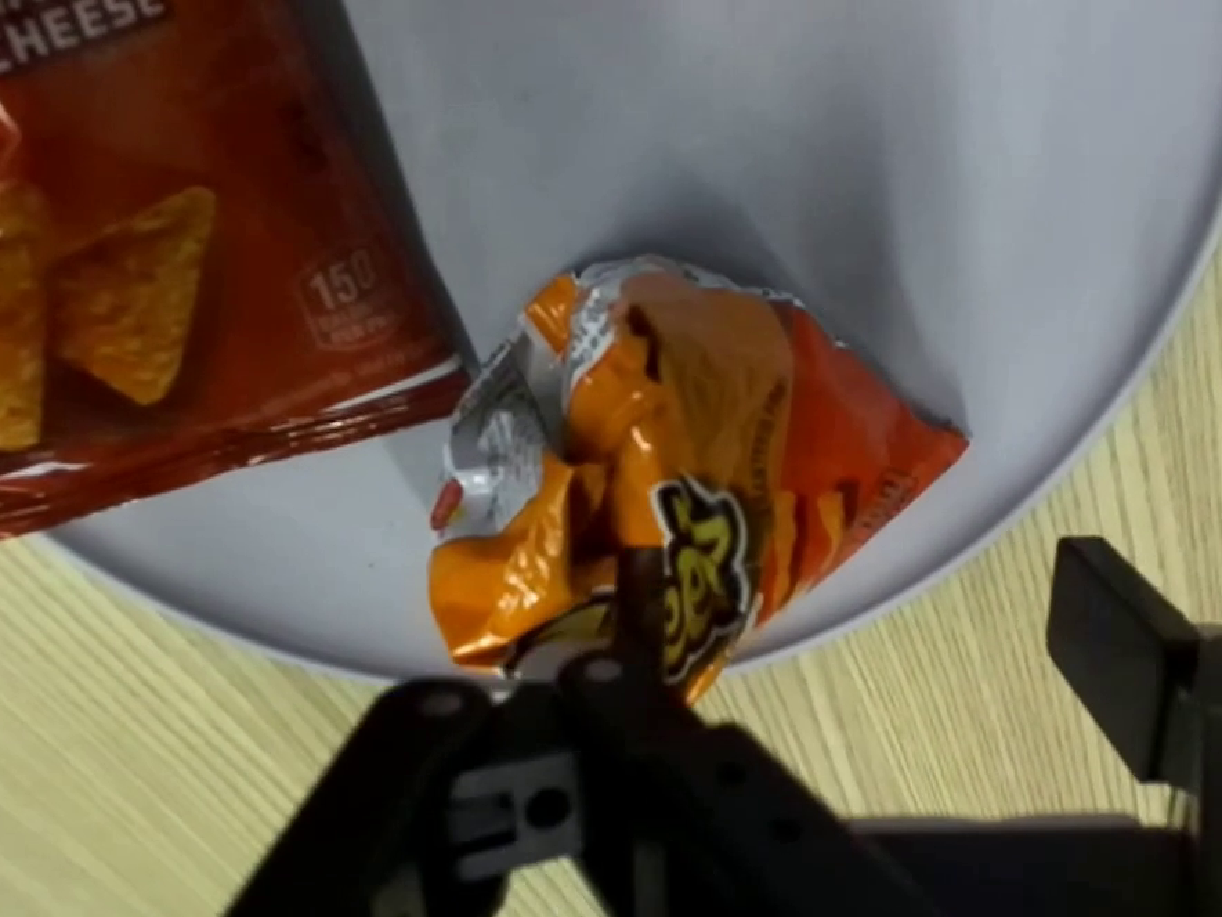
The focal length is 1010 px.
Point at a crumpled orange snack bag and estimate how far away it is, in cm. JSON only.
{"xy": [683, 441], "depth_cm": 15.7}
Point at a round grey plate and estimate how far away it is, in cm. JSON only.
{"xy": [1029, 275], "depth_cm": 20.0}
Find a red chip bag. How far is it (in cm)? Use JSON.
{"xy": [118, 275], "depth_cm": 15.7}
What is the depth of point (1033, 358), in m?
0.209
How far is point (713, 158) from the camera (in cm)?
18.8
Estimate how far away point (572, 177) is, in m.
0.190
